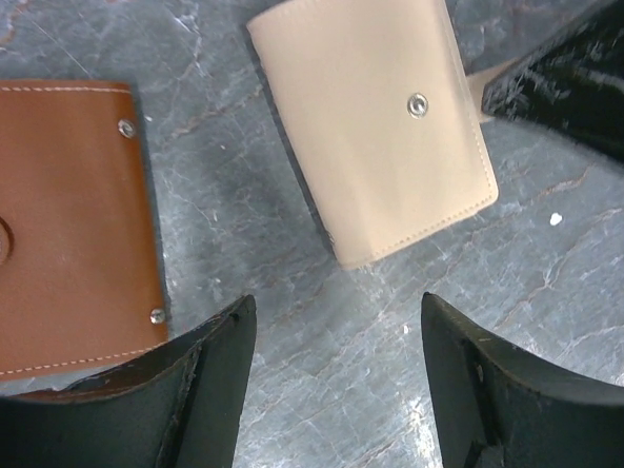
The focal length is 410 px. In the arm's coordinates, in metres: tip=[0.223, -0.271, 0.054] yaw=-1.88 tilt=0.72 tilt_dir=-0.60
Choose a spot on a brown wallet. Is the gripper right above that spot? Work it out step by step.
Brown wallet: at (82, 299)
Going straight down, the gripper lands at: (315, 280)
Offset right in the picture: about -0.091 m
Offset up in the picture: about 0.002 m
Picture right, in the arm's axes = (cos(yaw), sin(yaw)) = (cos(-1.88), sin(-1.88)) = (-0.304, -0.953)
Picture up, in the arm's axes = (-sin(yaw), cos(yaw)) = (0.953, -0.304)
Move = offset right * picture right + offset up * picture up = -0.091 * (-0.304, -0.953) + 0.002 * (0.953, -0.304) = (0.030, 0.086) m
Target = tip + move = (0.223, -0.271) + (0.030, 0.086) = (0.253, -0.185) m
Length of the move = sqrt(0.030^2 + 0.086^2) = 0.091 m
Lined up (within 0.02 m)? 0.091 >= 0.02, so no
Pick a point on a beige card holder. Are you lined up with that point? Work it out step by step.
Beige card holder: at (368, 81)
Going straight down, the gripper lands at: (315, 280)
Offset right in the picture: about 0.019 m
Offset up in the picture: about 0.084 m
Picture right, in the arm's axes = (cos(yaw), sin(yaw)) = (cos(-1.88), sin(-1.88)) = (-0.304, -0.953)
Picture up, in the arm's axes = (-sin(yaw), cos(yaw)) = (0.953, -0.304)
Move = offset right * picture right + offset up * picture up = 0.019 * (-0.304, -0.953) + 0.084 * (0.953, -0.304) = (0.074, -0.044) m
Target = tip + move = (0.223, -0.271) + (0.074, -0.044) = (0.297, -0.315) m
Length of the move = sqrt(0.074^2 + (-0.044)^2) = 0.086 m
Lined up (within 0.02 m)? 0.086 >= 0.02, so no
